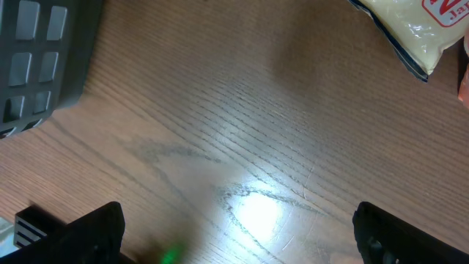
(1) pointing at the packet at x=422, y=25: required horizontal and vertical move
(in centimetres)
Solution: 10 centimeters to the right and 7 centimeters up should do it.
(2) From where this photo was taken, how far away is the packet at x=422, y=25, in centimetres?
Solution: Roughly 13 centimeters from the viewpoint.
